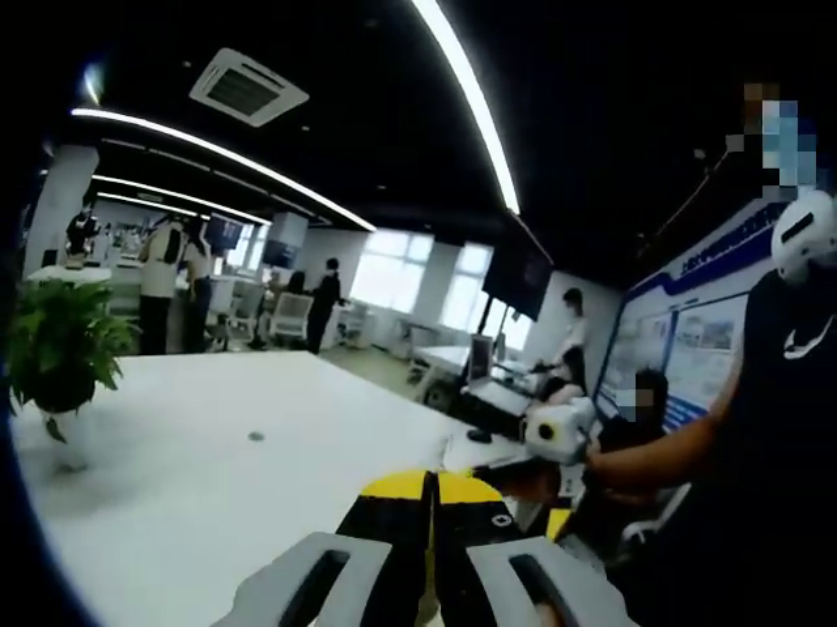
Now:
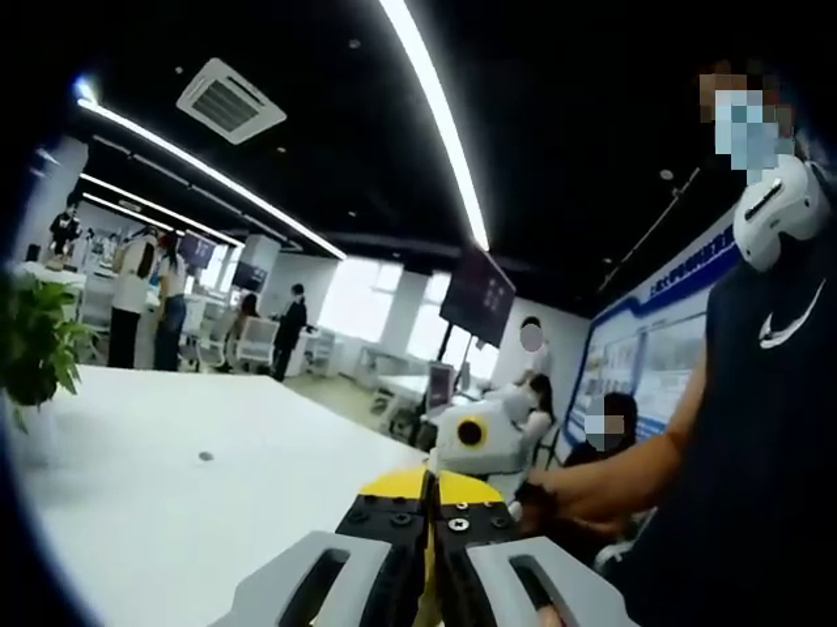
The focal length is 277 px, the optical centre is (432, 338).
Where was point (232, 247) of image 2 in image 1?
[258, 226]
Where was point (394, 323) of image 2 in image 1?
[426, 294]
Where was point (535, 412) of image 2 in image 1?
[569, 384]
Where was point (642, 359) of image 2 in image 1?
[674, 337]
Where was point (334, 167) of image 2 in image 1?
[360, 142]
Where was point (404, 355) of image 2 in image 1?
[436, 326]
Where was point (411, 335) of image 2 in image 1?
[443, 305]
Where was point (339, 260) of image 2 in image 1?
[369, 233]
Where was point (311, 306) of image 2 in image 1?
[344, 279]
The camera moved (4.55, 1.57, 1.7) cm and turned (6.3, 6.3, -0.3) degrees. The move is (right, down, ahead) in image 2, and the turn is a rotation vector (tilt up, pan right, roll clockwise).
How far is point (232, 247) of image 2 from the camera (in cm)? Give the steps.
Match in image 1: (258, 226)
Lens distortion: too large to triangulate
Depth by eye ~ 477.4 cm
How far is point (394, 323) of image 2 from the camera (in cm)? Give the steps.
Match in image 1: (426, 294)
Lens distortion: small
Corrected for the turn = (426, 294) rotated by (-6.3, -6.3, 0.3) degrees = (396, 324)
Disparity in x = 396 - 394 = 2 px, too small to triangulate
Depth by eye ~ 488.0 cm
